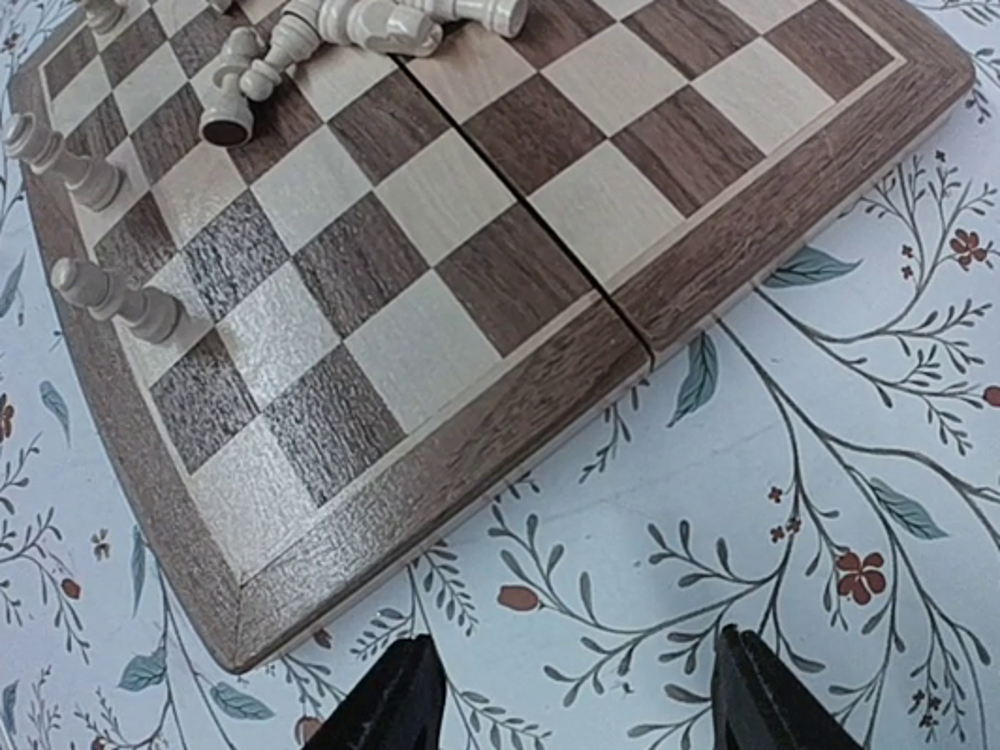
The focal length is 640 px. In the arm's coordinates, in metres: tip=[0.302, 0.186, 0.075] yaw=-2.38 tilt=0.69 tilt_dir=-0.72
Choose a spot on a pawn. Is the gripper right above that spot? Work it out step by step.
Pawn: at (100, 8)
Where the gripper would land: (592, 599)
Gap right in the image ≈ -0.192 m
Gap up in the image ≈ 0.213 m
Image right, in the arm's axes = (cos(yaw), sin(yaw)) = (cos(-2.38), sin(-2.38)) = (-0.724, -0.690)
Image up, in the arm's axes = (-sin(yaw), cos(yaw)) = (0.690, -0.724)
Move = gap right × image right + gap up × image up = -0.192 × (-0.724, -0.690) + 0.213 × (0.690, -0.724) = (0.286, -0.022) m
New position = tip + move = (0.302, 0.186) + (0.286, -0.022) = (0.588, 0.164) m
Distance to move = √(0.286² + (-0.022)²) = 0.287 m
Lined up (within 0.02 m)? 0.287 ≥ 0.02, so no
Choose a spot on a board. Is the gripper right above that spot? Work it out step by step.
Board: at (452, 247)
Where the gripper would land: (592, 599)
Gap right in the image ≈ -0.031 m
Gap up in the image ≈ 0.091 m
Image right, in the arm's axes = (cos(yaw), sin(yaw)) = (cos(-2.38), sin(-2.38)) = (-0.724, -0.690)
Image up, in the arm's axes = (-sin(yaw), cos(yaw)) = (0.690, -0.724)
Move = gap right × image right + gap up × image up = -0.031 × (-0.724, -0.690) + 0.091 × (0.690, -0.724) = (0.085, -0.044) m
New position = tip + move = (0.302, 0.186) + (0.085, -0.044) = (0.387, 0.142) m
Distance to move = √(0.085² + (-0.044)²) = 0.096 m
Lined up (within 0.02 m)? 0.096 ≥ 0.02, so no
